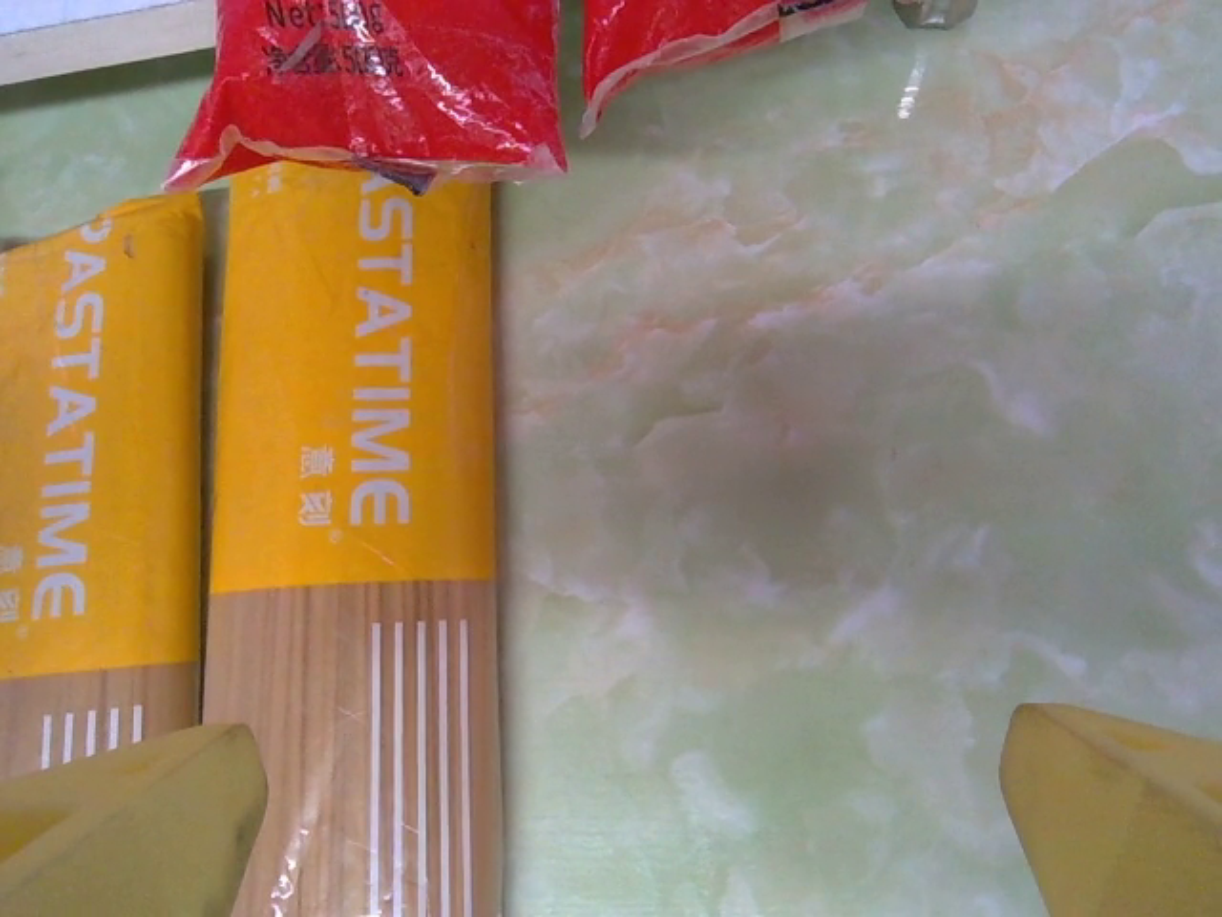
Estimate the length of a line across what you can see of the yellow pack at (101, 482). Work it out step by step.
Real size ≈ 14.0 cm
Opposite edges: (101, 214), (101, 667)
Apparent size = 667 − 214 = 453 px
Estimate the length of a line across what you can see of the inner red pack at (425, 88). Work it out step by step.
Real size ≈ 7.0 cm
Opposite edges: (206, 94), (554, 85)
Apparent size = √((554 − 206)² + (94 − 85)²) = 348 px
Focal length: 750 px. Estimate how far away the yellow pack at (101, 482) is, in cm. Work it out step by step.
Distance = focal length × real size ÷ apparent size = 750 × 14.0 ÷ 453 = 23.2 cm
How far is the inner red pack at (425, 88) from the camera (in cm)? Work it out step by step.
Distance = focal length × real size ÷ apparent size = 750 × 7.0 ÷ 348 = 15.1 cm
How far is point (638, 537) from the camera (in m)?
0.215
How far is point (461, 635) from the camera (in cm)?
19.8
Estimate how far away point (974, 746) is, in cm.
19.2
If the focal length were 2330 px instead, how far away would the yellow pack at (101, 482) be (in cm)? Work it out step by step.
Distance = focal length × real size ÷ apparent size = 2330 × 14.0 ÷ 453 = 72.0 cm
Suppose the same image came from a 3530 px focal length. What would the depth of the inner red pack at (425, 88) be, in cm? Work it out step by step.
Distance = focal length × real size ÷ apparent size = 3530 × 7.0 ÷ 348 = 71.0 cm
